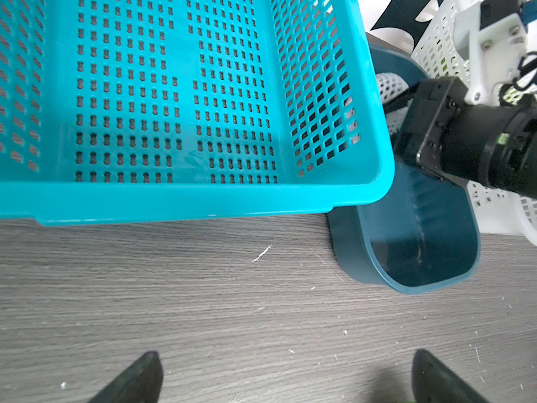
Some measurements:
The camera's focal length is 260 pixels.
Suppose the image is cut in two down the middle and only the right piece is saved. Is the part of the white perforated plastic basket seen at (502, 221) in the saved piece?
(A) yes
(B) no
(A) yes
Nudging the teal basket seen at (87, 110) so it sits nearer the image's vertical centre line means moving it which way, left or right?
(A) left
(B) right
(B) right
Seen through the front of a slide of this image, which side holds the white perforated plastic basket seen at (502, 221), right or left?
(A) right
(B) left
(A) right
